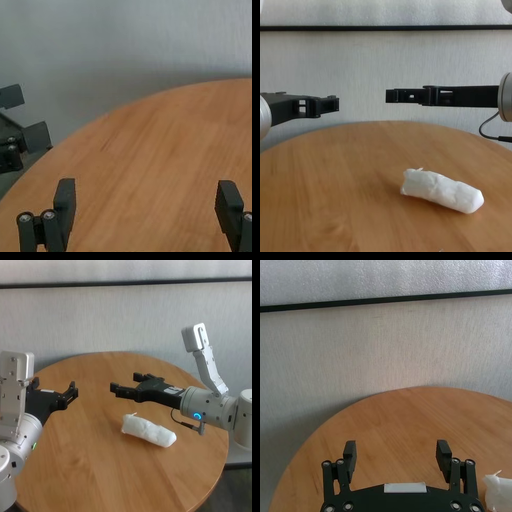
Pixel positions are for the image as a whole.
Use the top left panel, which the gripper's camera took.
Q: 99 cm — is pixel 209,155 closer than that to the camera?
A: Yes.
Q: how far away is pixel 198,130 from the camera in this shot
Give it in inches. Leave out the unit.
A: 18.7
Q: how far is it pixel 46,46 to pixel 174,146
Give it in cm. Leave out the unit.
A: 70.6
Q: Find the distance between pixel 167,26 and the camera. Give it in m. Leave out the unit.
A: 0.624
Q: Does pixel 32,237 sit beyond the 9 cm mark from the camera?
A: Yes.
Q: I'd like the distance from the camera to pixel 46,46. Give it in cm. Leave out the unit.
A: 104.1
